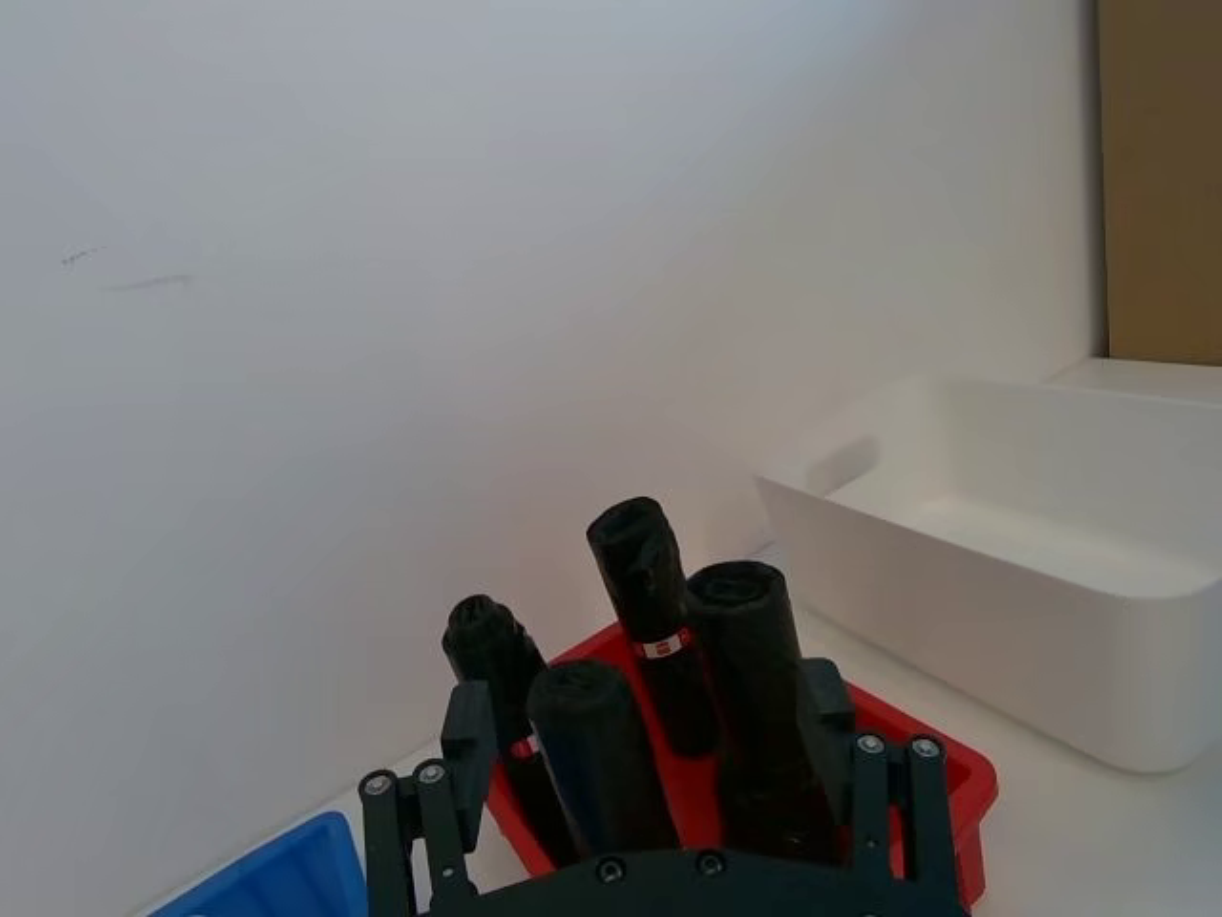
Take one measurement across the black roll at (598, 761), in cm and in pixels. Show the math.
Physical size ≈ 3.7 cm
Endpoints: (554, 778), (647, 744)
Size in the image = √((647 − 554)² + (778 − 744)²) = 99 px
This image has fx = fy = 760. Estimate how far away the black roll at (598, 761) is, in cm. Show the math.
Distance from the camera = focal length × physical size / size in the image = 760 × 3.7 / 99 = 28.4 cm
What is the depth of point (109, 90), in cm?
38.9
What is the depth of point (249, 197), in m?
0.43
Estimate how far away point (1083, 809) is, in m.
0.35
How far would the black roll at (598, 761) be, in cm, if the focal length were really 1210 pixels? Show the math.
Distance from the camera = focal length × physical size / size in the image = 1210 × 3.7 / 99 = 45.2 cm
